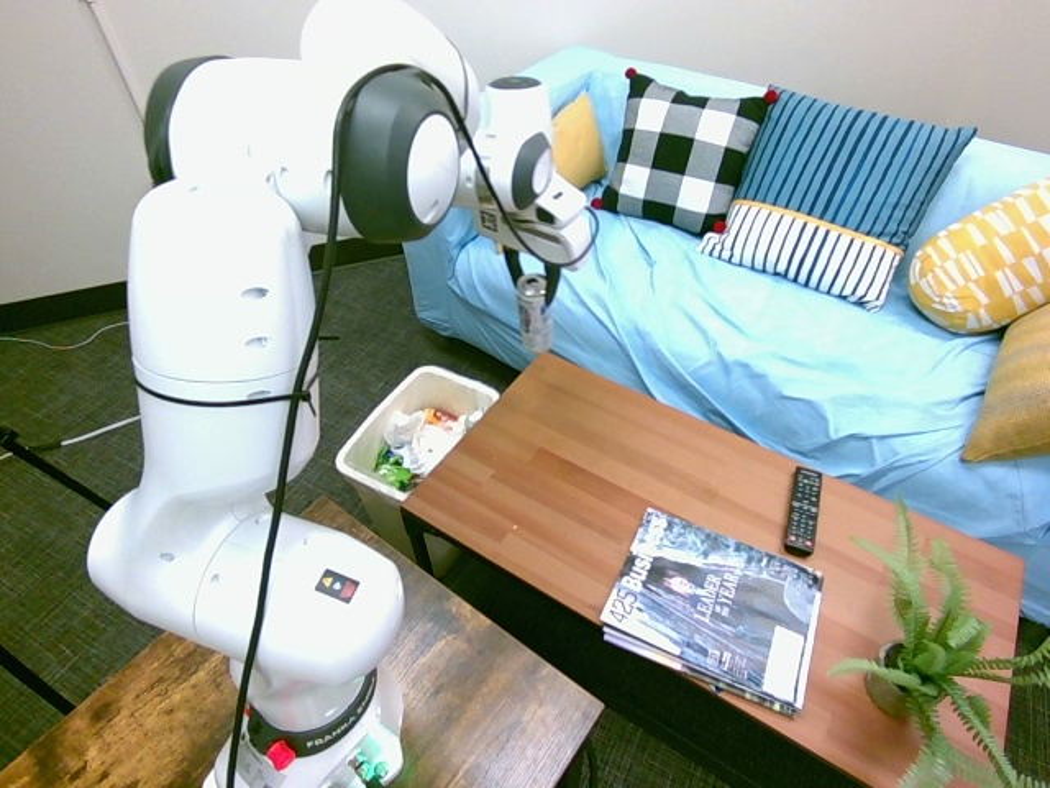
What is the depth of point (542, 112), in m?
0.811
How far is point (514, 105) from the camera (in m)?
0.795
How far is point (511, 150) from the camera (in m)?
0.774
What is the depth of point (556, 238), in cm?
93.9
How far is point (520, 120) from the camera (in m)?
0.790
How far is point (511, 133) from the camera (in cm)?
78.4
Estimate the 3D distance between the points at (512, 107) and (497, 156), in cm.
7.2
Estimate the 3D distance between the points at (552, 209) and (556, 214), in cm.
1.0
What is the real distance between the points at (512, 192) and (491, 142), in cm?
6.6
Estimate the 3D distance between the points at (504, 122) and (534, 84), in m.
0.065
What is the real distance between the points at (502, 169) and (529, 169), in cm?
3.1
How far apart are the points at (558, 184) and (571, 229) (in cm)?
6.5
